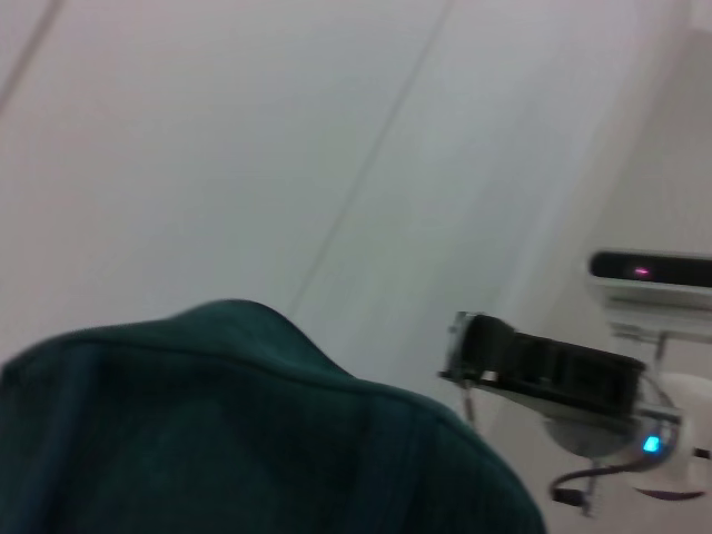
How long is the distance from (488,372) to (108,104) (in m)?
0.28

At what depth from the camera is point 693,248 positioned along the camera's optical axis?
141.7 centimetres

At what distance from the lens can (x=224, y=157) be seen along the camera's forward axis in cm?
52.2

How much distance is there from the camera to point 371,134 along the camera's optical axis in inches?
26.28

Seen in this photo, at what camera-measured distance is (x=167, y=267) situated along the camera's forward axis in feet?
1.72

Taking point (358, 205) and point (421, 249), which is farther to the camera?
point (421, 249)

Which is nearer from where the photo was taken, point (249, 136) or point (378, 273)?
point (249, 136)

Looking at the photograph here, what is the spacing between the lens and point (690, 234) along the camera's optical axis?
1426 millimetres

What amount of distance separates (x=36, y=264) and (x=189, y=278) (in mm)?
136

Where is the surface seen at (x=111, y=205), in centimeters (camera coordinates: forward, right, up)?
(45.8, -16.0, 4.4)

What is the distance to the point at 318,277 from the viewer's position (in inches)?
27.62

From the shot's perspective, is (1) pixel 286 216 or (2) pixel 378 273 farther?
(2) pixel 378 273

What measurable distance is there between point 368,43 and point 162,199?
0.24 m

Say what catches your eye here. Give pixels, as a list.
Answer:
- teal fabric (246, 435)

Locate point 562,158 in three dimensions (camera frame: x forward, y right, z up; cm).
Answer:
(115.3, 36.0, 19.0)

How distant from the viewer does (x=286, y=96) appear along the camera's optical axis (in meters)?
0.55

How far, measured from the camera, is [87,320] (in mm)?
483

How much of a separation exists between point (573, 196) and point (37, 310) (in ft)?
3.50
